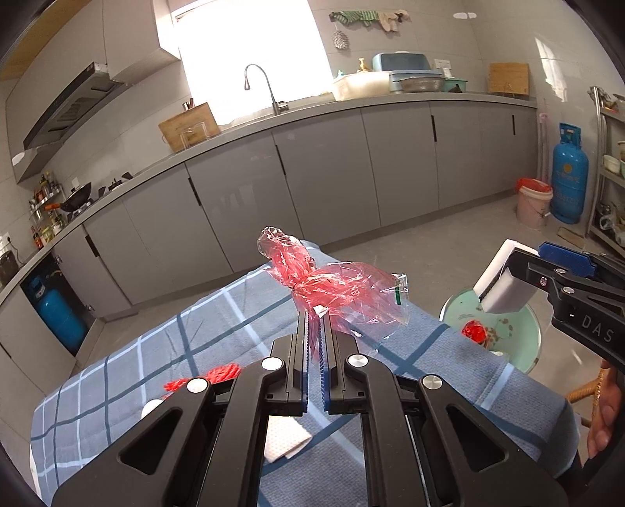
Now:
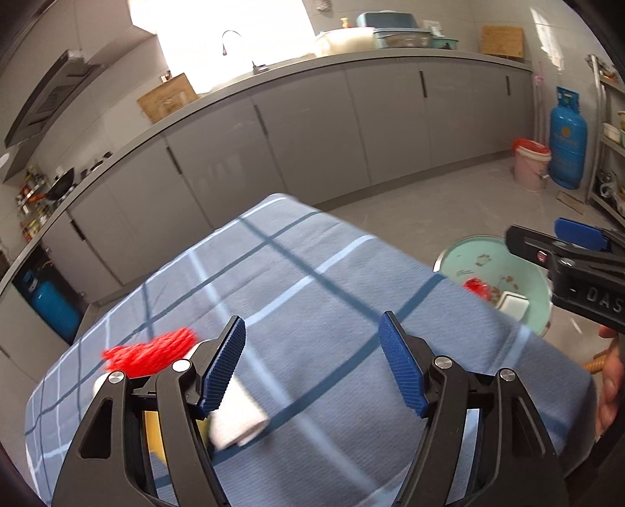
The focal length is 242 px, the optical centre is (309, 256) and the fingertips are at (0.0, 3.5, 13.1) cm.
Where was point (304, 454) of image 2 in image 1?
[341, 462]
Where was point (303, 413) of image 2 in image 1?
[339, 431]
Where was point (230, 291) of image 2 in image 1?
[270, 332]
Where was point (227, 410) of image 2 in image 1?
[277, 430]
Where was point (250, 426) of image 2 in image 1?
[297, 443]
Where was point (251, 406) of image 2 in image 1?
[298, 426]
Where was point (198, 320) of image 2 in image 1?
[241, 356]
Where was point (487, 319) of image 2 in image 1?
[479, 359]
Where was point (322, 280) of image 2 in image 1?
[351, 327]
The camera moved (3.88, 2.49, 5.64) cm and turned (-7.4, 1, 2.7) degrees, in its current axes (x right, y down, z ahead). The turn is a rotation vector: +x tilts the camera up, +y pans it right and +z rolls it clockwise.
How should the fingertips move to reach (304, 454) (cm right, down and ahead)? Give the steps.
Match in image 1: (341, 462)
Lens distortion: too large to triangulate
Depth by eye: about 13.0 cm
Right of the camera: about -0.4 cm
Down from the camera: about 14.3 cm
From the fingertips = (right, down, depth) - fingertips = (-0.4, 14.3, 13.0) - (0.0, 3.5, 13.1) = (-0.4, 10.8, -0.1) cm
Between the fingers? no
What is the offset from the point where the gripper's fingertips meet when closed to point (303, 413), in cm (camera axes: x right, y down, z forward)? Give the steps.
Match in image 1: (339, 431)
Lens distortion: too large to triangulate
Depth by eye: about 15.7 cm
Right of the camera: about -0.5 cm
Down from the camera: about 12.1 cm
From the fingertips = (right, down, depth) - fingertips = (-0.5, 12.1, 15.7) - (0.0, 3.5, 13.1) = (-0.5, 8.6, 2.6) cm
Between the fingers? no
